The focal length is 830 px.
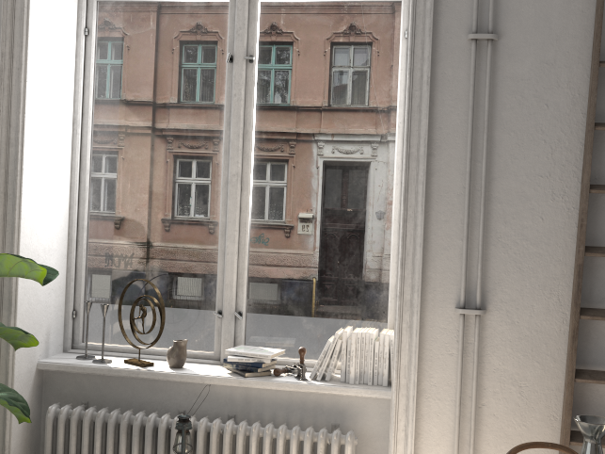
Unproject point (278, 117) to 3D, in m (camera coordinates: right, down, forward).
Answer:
(-0.12, -0.56, 4.23)

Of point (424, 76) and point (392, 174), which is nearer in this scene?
point (424, 76)

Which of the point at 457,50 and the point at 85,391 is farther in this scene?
the point at 85,391

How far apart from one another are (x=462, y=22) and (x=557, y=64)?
44 cm

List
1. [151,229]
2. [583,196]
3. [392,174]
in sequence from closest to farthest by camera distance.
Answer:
[583,196], [392,174], [151,229]

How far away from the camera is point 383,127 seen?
13.5 ft

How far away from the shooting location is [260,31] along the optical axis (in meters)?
4.24

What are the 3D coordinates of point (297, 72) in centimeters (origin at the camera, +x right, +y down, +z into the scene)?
(-2, -78, 420)

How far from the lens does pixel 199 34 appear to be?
431 centimetres

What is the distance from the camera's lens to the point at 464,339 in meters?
3.55

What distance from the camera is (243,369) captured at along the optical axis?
4.03 meters

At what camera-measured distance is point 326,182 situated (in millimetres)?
4183

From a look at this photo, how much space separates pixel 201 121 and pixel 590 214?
2.00 meters

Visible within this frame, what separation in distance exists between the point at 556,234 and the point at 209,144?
1.82 metres

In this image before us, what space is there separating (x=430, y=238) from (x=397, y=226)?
527mm

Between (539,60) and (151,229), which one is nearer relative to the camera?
(539,60)

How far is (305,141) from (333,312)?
87 centimetres

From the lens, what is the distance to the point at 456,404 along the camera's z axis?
3.52m

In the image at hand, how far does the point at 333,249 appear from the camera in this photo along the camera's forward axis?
418 cm

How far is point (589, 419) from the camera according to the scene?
2.56 metres

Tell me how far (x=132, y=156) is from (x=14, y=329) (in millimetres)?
1155

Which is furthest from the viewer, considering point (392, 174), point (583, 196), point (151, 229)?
point (151, 229)

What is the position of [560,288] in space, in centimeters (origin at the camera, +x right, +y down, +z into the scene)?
(108, 26, 346)
